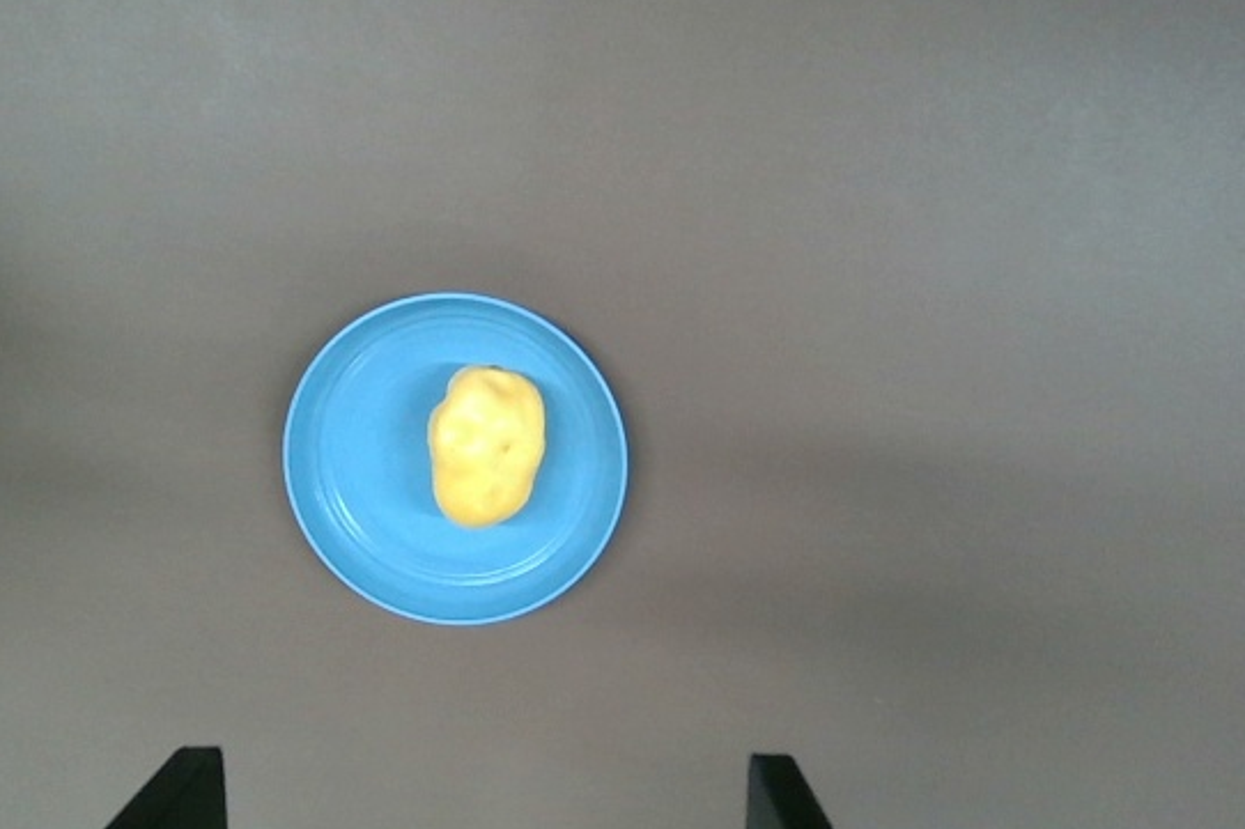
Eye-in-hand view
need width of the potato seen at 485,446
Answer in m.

0.062 metres

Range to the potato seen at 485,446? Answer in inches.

18.7 inches

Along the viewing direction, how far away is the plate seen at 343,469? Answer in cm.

53.1 centimetres

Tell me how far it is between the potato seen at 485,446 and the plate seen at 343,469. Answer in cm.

10.6 centimetres

